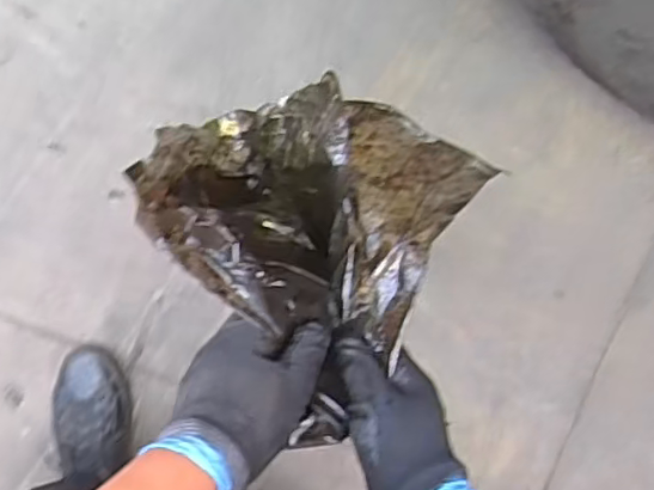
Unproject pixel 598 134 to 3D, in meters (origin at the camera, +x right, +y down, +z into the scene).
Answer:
(0.363, -0.148, 1.011)

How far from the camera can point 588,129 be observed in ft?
3.307

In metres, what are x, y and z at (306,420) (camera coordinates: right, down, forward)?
(-0.013, 0.114, 0.490)

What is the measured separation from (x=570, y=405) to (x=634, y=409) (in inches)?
3.64

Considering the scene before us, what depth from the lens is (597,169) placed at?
3.344 feet

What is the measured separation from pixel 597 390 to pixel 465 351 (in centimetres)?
20.1

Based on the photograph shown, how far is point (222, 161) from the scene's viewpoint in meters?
0.652

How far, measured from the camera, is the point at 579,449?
1051 mm

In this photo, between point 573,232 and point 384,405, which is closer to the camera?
point 384,405

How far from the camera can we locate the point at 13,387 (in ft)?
3.144

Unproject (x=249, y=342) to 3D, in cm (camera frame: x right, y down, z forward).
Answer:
(-4.8, 6.0, 45.8)

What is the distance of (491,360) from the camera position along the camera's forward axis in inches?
40.46

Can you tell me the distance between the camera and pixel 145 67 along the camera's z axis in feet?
3.121

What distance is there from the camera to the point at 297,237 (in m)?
0.610

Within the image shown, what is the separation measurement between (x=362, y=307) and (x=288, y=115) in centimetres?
17.8

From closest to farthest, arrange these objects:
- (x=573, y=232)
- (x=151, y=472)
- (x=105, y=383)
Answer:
(x=151, y=472) < (x=105, y=383) < (x=573, y=232)

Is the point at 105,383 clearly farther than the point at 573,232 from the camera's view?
No

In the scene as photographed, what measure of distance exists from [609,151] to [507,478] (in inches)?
18.29

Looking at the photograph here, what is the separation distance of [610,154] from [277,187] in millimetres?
558

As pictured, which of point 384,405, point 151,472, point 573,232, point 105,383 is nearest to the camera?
point 151,472

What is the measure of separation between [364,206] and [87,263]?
55.3cm

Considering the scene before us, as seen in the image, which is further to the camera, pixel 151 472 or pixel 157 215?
pixel 157 215

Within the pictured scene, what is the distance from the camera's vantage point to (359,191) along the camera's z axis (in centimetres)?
53.5
